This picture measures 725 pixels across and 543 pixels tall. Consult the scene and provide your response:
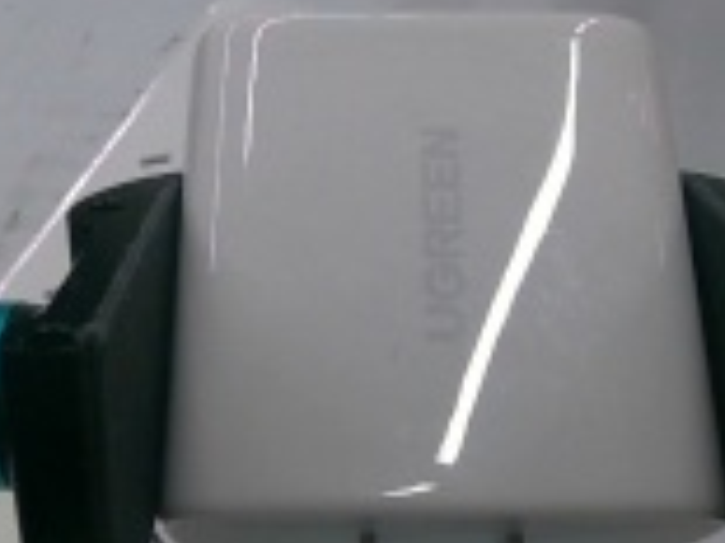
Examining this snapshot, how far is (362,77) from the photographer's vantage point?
9.0cm

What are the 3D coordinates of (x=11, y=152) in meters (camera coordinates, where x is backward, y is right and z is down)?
(-0.301, -0.106, -0.036)

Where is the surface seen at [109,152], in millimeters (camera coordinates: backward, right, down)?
(-295, -74, -35)

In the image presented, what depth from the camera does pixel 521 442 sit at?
80 mm

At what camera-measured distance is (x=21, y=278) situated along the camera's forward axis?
269 mm

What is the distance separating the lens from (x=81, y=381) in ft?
0.227

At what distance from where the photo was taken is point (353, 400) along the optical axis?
0.080 m

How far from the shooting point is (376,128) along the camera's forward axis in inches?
3.50

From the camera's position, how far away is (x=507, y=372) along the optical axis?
0.081 metres

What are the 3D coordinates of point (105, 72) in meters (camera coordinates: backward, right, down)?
(-0.318, -0.082, -0.063)

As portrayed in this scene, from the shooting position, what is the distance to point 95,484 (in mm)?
73

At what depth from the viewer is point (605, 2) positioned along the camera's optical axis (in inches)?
12.26
